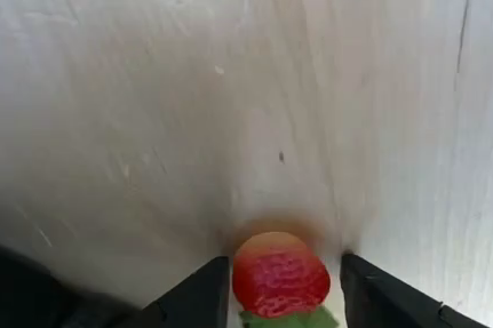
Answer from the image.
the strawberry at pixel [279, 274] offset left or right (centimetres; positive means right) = -0.4
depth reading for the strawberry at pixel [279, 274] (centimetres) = 9.3
